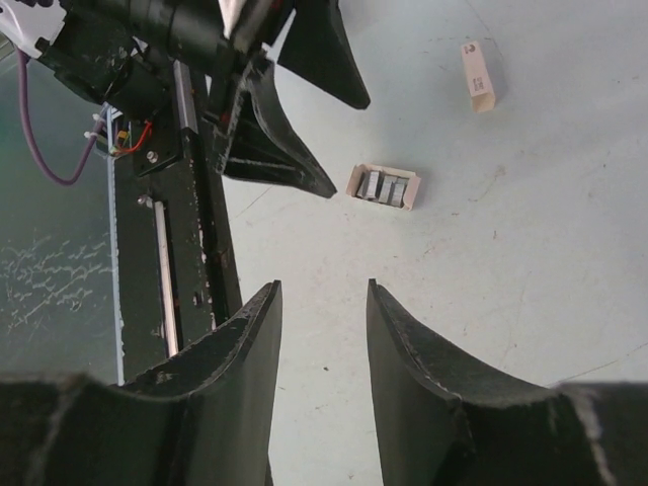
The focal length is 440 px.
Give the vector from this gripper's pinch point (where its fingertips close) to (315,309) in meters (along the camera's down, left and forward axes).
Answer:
(0.044, 0.008, 0.251)

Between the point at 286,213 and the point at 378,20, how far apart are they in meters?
0.231

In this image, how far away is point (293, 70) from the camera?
33.6 cm

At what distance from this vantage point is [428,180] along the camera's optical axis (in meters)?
0.393

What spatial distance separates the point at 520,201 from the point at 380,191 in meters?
0.121

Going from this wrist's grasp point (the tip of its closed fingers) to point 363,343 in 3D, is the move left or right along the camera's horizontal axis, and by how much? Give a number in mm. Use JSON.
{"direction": "right", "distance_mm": 35}

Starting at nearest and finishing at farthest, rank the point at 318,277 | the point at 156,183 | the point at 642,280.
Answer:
the point at 642,280, the point at 318,277, the point at 156,183

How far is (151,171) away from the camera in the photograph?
529 mm

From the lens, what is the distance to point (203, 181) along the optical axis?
0.508m

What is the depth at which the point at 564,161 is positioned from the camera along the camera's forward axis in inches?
13.79

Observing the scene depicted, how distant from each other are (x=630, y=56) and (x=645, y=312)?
0.210m

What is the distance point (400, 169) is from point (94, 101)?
34.6cm

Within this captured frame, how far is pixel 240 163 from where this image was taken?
290mm

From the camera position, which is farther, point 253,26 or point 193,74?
point 193,74

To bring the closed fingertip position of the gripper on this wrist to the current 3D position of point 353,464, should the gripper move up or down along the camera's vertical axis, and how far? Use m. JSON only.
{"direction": "down", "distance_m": 0.161}

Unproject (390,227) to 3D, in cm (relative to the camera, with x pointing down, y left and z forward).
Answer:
(-1.4, -6.0, 39.5)

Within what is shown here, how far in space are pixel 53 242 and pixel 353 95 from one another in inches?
18.00

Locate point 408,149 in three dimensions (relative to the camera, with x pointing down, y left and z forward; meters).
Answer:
(-0.088, -0.079, 0.409)

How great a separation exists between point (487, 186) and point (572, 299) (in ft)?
0.366

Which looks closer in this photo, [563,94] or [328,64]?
[328,64]

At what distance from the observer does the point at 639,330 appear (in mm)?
299

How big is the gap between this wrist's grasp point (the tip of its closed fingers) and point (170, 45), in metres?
0.196

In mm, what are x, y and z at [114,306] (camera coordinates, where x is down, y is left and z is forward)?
(72, 237, 495)

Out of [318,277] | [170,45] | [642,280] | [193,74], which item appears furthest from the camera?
[193,74]

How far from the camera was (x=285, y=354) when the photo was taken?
40.0 centimetres

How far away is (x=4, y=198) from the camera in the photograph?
0.644 metres

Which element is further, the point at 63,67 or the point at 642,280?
the point at 63,67
